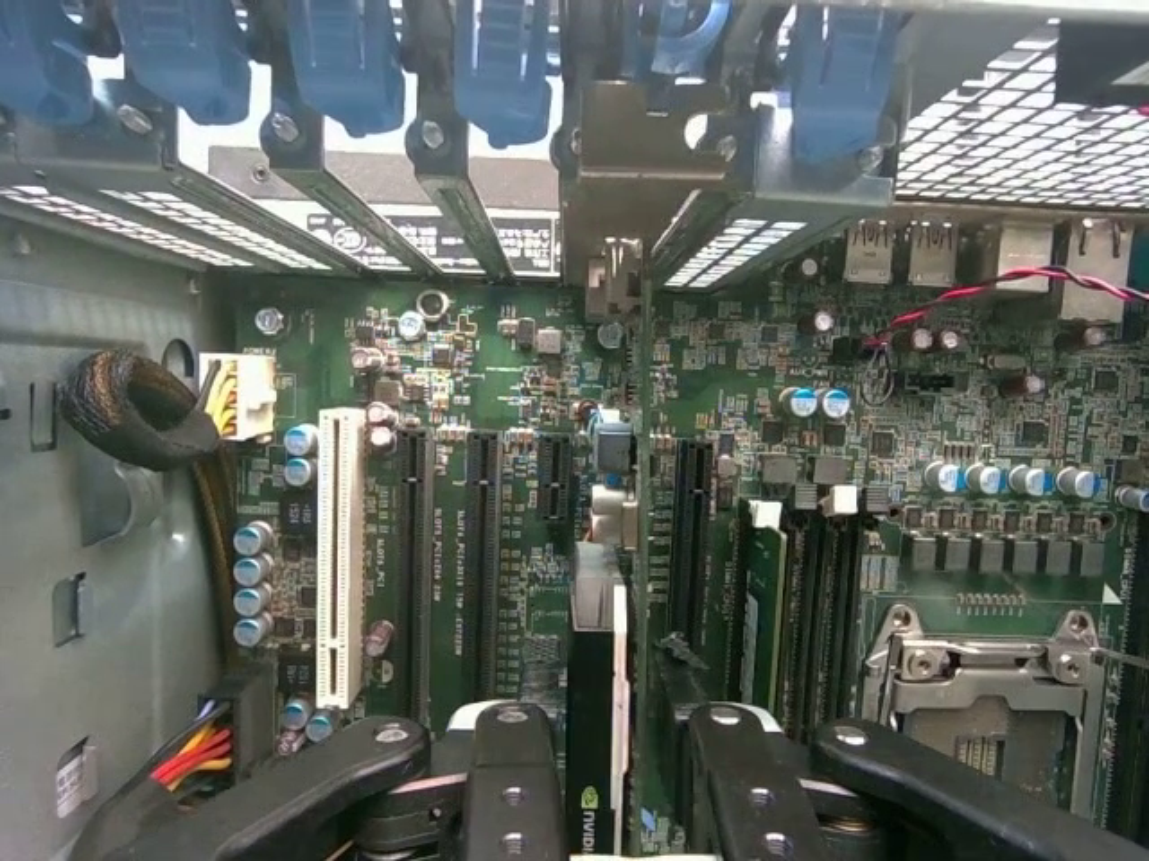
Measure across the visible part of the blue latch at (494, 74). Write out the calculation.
Actual span ≈ 1.1 cm
Opposite edges: (455, 74), (546, 74)
Span in pixels = 546 - 455 = 91 px
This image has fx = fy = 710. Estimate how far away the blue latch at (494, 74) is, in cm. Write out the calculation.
Depth = focal length * actual span / span in pixels = 710 * 1.1 / 91 = 8.6 cm
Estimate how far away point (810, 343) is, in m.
0.209
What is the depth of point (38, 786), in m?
0.146
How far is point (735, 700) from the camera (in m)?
0.215
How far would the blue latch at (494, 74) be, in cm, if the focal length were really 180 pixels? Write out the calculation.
Depth = focal length * actual span / span in pixels = 180 * 1.1 / 91 = 2.2 cm
